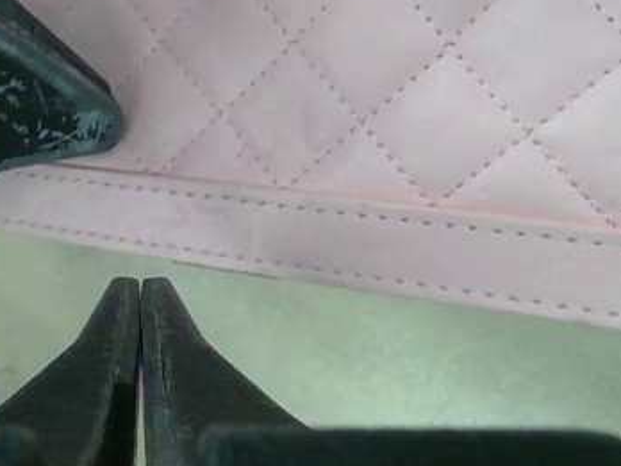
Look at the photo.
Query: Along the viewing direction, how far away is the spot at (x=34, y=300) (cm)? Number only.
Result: 32.5
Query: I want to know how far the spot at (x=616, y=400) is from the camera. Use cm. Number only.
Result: 27.0
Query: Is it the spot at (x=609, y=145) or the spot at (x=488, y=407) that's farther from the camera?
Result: spot at (x=488, y=407)
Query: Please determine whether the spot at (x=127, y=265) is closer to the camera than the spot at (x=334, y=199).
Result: No
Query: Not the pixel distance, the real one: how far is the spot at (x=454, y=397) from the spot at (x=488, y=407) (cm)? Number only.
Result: 1.1
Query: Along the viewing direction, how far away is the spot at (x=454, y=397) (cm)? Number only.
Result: 28.3
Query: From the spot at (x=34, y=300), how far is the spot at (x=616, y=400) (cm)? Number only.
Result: 22.2
